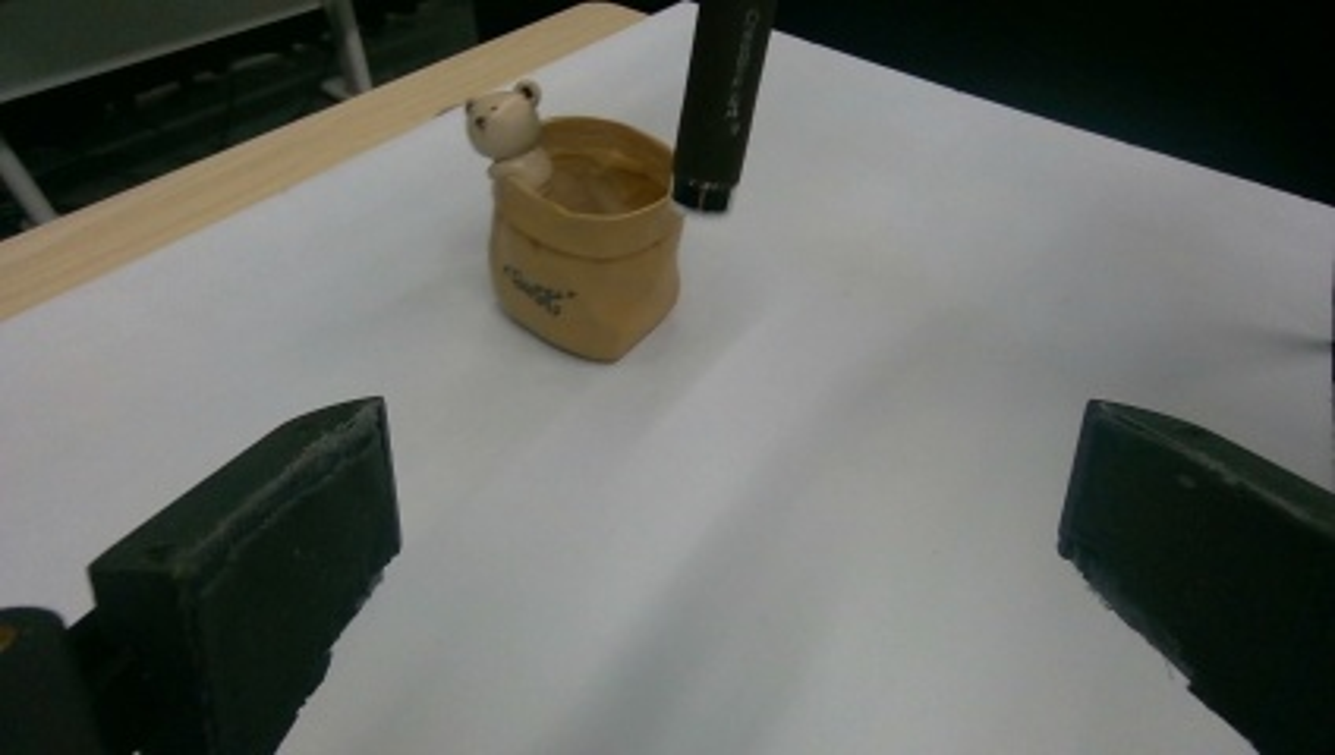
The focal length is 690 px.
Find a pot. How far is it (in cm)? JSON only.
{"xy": [590, 259], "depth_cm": 25.9}
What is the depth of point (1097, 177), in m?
0.445
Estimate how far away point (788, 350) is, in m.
0.318
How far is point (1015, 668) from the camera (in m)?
0.228
